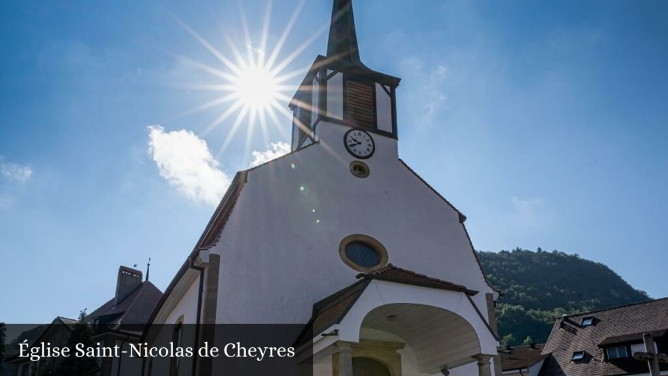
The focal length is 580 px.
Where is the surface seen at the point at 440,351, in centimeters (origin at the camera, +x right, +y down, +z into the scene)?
(279, 427, 1512)

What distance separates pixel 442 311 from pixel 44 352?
21.9 meters

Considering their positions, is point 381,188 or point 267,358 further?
point 381,188

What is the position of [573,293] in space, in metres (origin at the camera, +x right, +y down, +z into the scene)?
(32.69, 14.41, 79.06)

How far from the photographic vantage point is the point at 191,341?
14.9 meters

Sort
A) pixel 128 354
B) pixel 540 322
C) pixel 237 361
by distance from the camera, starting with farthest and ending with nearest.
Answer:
pixel 540 322
pixel 128 354
pixel 237 361

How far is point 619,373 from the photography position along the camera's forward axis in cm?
2788

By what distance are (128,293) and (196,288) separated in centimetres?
1941

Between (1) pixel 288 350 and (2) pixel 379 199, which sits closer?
(1) pixel 288 350

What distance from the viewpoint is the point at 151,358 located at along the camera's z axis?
77.0 feet

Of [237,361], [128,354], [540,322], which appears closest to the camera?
[237,361]

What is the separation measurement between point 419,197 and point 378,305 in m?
6.75

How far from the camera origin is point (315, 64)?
2073cm

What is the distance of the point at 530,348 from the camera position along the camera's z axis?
124 feet

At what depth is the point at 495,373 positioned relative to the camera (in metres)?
16.7

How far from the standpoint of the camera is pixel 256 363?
14062 mm

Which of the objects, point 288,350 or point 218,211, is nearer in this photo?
point 288,350

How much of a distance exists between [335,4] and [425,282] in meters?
14.9

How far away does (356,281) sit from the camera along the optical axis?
16.4 metres

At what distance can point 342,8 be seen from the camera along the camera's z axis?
24156 millimetres

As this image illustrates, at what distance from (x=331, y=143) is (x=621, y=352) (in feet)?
67.0

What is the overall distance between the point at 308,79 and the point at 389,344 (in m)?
10.3

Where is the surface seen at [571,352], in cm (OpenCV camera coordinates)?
(1310, 910, 3194)
